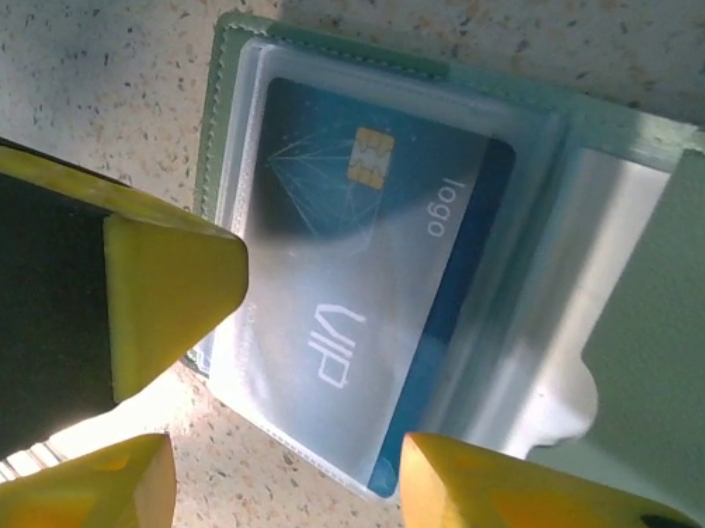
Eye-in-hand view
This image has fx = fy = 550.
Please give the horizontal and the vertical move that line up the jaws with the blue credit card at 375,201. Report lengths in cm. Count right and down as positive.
1.8, -3.3
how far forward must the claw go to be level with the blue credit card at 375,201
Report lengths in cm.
3.8
